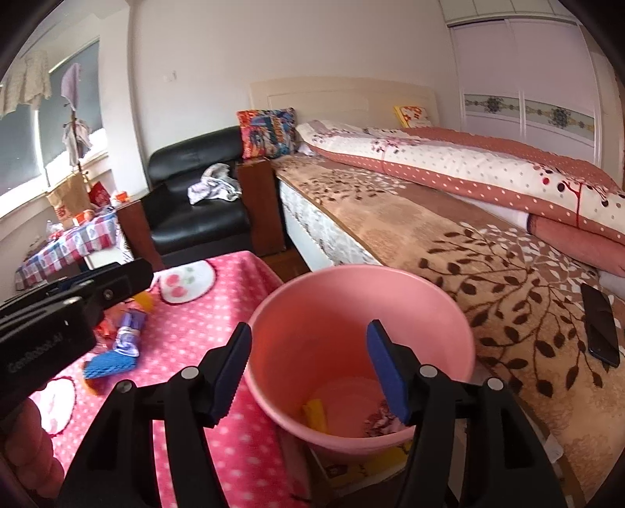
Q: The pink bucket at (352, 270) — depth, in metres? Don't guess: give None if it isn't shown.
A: 0.307 meters.
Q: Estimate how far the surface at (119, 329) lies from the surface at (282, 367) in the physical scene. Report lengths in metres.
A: I'd say 0.240 meters.
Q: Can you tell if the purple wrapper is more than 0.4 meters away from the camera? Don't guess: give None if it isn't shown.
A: no
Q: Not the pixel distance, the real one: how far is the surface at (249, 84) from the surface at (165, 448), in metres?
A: Somewhere around 2.015 meters.
